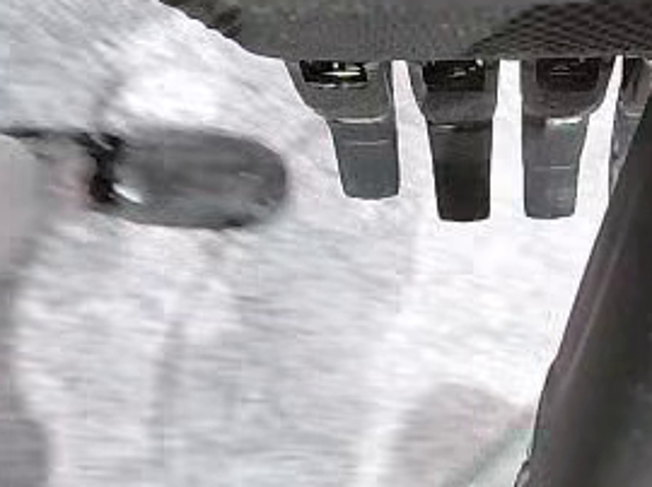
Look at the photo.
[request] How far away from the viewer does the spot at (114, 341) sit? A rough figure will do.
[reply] 57 centimetres
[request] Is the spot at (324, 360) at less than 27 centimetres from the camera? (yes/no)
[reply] No
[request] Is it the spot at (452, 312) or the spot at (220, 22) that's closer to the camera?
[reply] The spot at (220, 22)
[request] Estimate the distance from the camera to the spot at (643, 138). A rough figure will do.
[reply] 6 centimetres
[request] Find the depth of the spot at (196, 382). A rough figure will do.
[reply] 57 centimetres
